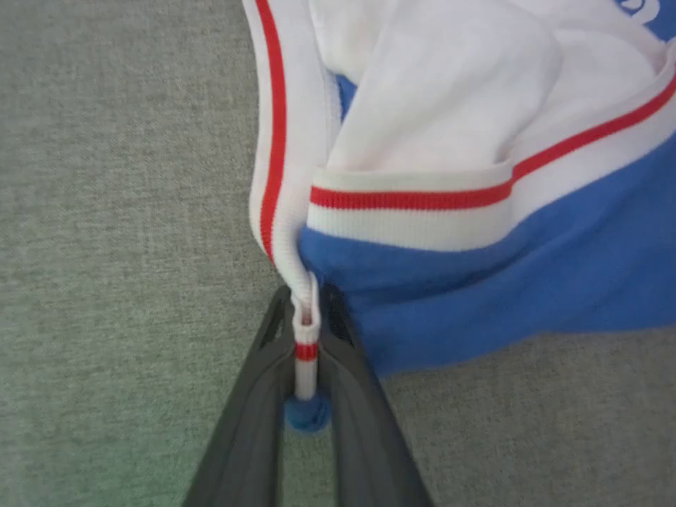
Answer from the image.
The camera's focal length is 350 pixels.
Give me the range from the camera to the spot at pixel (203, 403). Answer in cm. roughly 9.4 centimeters
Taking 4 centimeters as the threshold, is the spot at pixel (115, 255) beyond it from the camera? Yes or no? yes
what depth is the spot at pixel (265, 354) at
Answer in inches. roughly 2.9 inches
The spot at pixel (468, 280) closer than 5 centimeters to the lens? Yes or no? no
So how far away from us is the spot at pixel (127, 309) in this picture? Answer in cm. roughly 9.4 centimeters
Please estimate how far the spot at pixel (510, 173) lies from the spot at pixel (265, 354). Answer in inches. roughly 3.1 inches
